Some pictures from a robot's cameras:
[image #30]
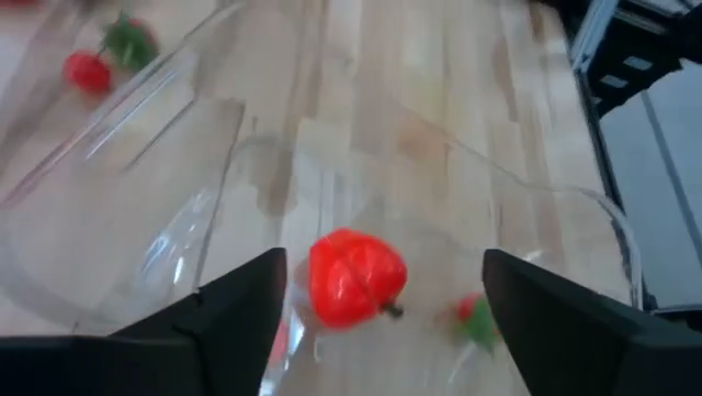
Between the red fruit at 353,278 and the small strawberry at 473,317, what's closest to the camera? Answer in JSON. {"result": "red fruit"}
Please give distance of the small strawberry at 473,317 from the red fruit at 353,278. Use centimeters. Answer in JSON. {"result_cm": 10.2}
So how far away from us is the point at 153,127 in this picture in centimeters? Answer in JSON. {"result_cm": 24.8}
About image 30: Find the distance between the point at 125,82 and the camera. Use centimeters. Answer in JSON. {"result_cm": 25.5}
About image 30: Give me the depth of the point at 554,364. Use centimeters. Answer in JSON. {"result_cm": 7.5}
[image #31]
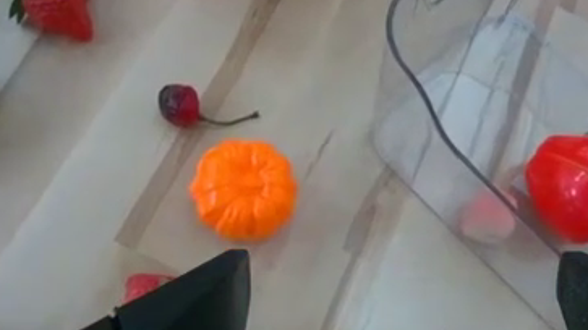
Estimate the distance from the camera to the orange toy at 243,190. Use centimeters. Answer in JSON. {"result_cm": 25.6}
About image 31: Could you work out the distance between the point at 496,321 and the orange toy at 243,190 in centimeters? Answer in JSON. {"result_cm": 15.5}
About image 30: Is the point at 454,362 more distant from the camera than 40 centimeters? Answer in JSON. {"result": false}
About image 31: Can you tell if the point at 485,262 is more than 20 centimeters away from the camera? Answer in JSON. {"result": true}
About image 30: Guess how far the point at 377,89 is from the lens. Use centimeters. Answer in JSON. {"result_cm": 32.6}
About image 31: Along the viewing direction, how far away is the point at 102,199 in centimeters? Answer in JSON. {"result_cm": 28.9}
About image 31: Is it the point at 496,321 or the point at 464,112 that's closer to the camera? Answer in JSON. {"result": "point at 496,321"}
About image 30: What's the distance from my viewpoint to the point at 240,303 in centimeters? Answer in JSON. {"result_cm": 7.2}
